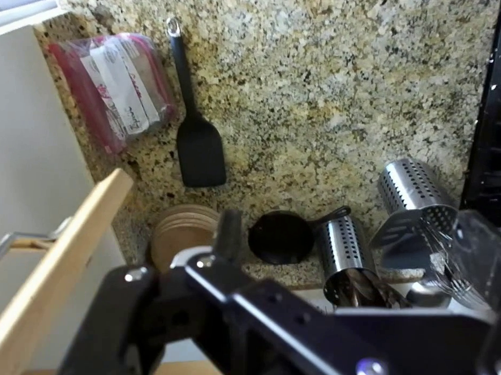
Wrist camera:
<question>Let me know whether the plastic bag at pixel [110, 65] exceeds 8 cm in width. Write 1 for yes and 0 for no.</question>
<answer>1</answer>
